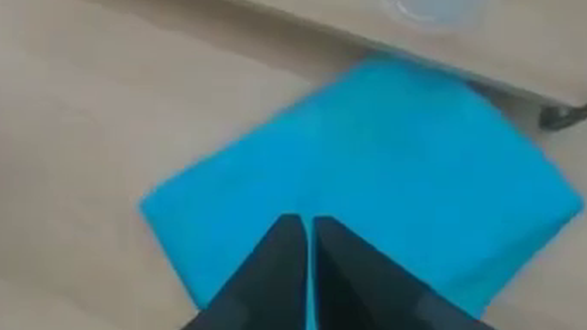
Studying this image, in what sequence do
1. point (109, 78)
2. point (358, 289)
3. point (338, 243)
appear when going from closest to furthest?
point (358, 289) < point (338, 243) < point (109, 78)

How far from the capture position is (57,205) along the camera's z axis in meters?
0.35

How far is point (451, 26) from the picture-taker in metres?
0.33

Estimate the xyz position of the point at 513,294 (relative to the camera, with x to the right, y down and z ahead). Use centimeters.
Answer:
(13.4, 7.9, 34.9)

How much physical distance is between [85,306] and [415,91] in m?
0.24

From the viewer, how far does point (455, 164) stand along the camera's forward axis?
34.2 centimetres

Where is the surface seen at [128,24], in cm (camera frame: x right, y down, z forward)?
(-11.3, -9.6, 37.1)

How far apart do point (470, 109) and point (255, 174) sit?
0.14 metres

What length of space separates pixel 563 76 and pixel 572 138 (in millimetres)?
57

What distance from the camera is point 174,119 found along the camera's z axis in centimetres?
36.2

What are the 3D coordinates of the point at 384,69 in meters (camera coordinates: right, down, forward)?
(0.057, -0.060, 0.352)

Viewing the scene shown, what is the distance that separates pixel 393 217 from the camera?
1.118 ft

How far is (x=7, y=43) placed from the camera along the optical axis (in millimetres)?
367

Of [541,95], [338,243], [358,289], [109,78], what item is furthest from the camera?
[109,78]

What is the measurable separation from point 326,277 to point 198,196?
256 mm

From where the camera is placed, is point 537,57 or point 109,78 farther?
point 109,78

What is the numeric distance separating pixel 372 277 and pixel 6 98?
352 mm

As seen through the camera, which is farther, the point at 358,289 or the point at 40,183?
the point at 40,183

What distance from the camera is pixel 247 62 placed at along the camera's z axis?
36.9cm

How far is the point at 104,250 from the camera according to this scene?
1.141 feet

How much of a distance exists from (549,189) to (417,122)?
0.08 metres

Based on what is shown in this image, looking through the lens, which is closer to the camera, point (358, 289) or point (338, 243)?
point (358, 289)

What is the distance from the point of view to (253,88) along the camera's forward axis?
0.37 m
